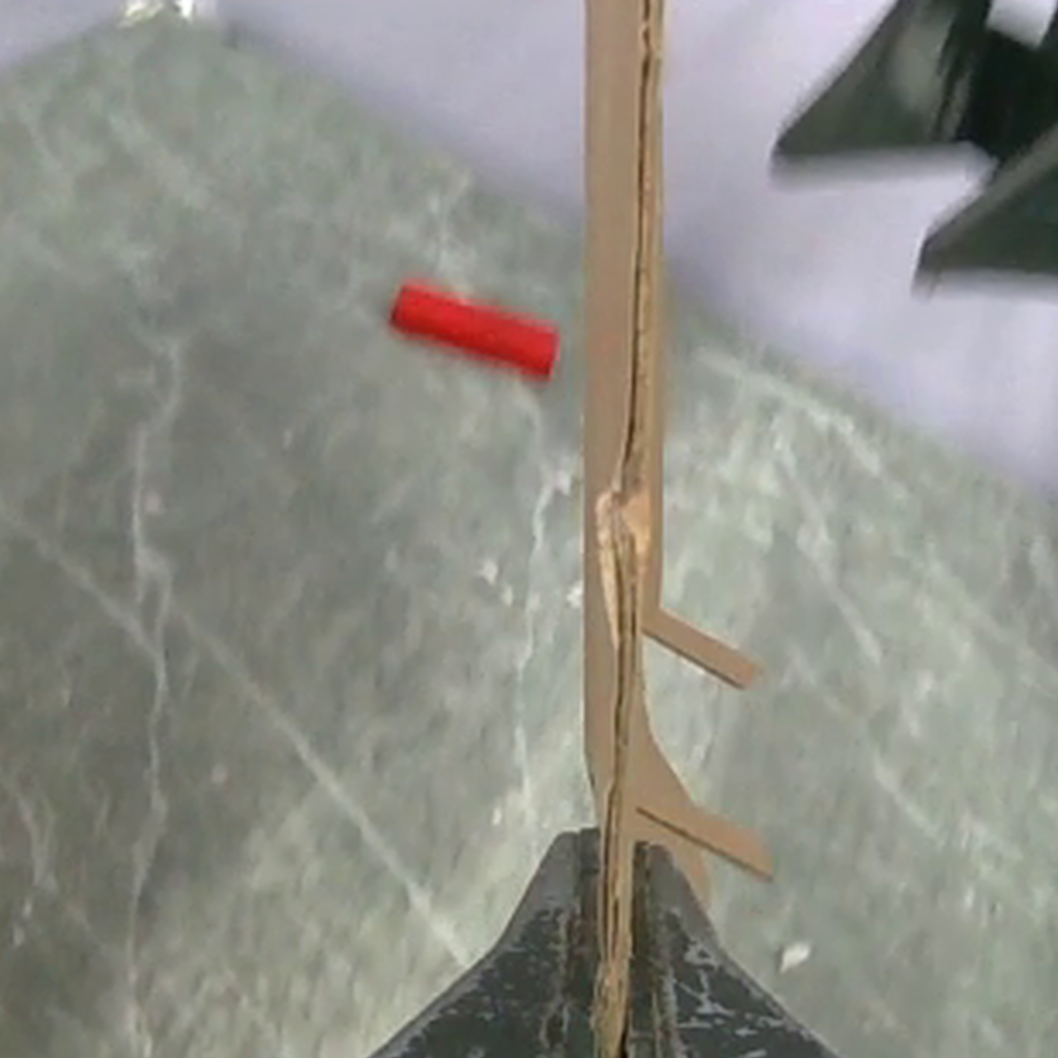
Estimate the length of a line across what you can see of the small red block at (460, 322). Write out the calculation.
Physical size ~ 8.4 cm
Edges: (397, 301), (553, 354)
Size in pixels = sqrt((553 - 397)**2 + (354 - 301)**2) = 165 px
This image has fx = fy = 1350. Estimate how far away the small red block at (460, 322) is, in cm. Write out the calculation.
Depth = focal length * physical size / size in pixels = 1350 * 8.4 / 165 = 68.7 cm
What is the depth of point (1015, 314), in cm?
78.3
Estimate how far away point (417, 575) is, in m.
0.603
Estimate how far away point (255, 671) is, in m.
0.544
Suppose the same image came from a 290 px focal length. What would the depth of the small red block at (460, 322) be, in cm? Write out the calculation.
Depth = focal length * physical size / size in pixels = 290 * 8.4 / 165 = 14.8 cm
